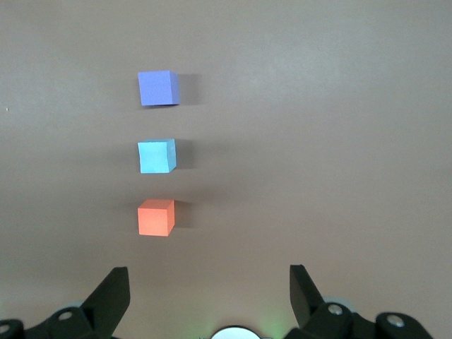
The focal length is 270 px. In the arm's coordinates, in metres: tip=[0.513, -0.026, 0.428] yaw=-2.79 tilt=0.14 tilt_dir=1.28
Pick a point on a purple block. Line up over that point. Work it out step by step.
Purple block: pixel (157, 87)
Spot straight below the gripper: (237, 153)
Gap right in the picture: about -0.143 m
Gap up in the picture: about 0.132 m
Picture right, in the arm's axes = (cos(yaw), sin(yaw)) = (cos(-2.79), sin(-2.79)) = (-0.939, -0.344)
Picture up, in the arm's axes = (-sin(yaw), cos(yaw)) = (0.344, -0.939)
Move = gap right * picture right + gap up * picture up = -0.143 * (-0.939, -0.344) + 0.132 * (0.344, -0.939) = (0.180, -0.075) m
New position = tip + move = (0.513, -0.026) + (0.180, -0.075) = (0.693, -0.101) m
Length of the move = sqrt(0.180^2 + (-0.075)^2) = 0.195 m
Lined up to begin with (within 0.02 m)? 0.195 >= 0.02, so no
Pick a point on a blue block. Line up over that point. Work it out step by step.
Blue block: pixel (156, 156)
Spot straight below the gripper: (237, 153)
Gap right in the picture: about -0.153 m
Gap up in the picture: about 0.004 m
Picture right, in the arm's axes = (cos(yaw), sin(yaw)) = (cos(-2.79), sin(-2.79)) = (-0.939, -0.344)
Picture up, in the arm's axes = (-sin(yaw), cos(yaw)) = (0.344, -0.939)
Move = gap right * picture right + gap up * picture up = -0.153 * (-0.939, -0.344) + 0.004 * (0.344, -0.939) = (0.145, 0.049) m
New position = tip + move = (0.513, -0.026) + (0.145, 0.049) = (0.658, 0.023) m
Length of the move = sqrt(0.145^2 + 0.049^2) = 0.153 m
Lined up to begin with (within 0.02 m)? 0.153 >= 0.02, so no
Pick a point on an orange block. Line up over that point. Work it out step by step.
Orange block: pixel (156, 216)
Spot straight below the gripper: (237, 153)
Gap right in the picture: about -0.165 m
Gap up in the picture: about -0.123 m
Picture right, in the arm's axes = (cos(yaw), sin(yaw)) = (cos(-2.79), sin(-2.79)) = (-0.939, -0.344)
Picture up, in the arm's axes = (-sin(yaw), cos(yaw)) = (0.344, -0.939)
Move = gap right * picture right + gap up * picture up = -0.165 * (-0.939, -0.344) + (-0.123) * (0.344, -0.939) = (0.113, 0.172) m
New position = tip + move = (0.513, -0.026) + (0.113, 0.172) = (0.626, 0.146) m
Length of the move = sqrt(0.113^2 + 0.172^2) = 0.206 m
Lined up to begin with (within 0.02 m)? 0.206 >= 0.02, so no
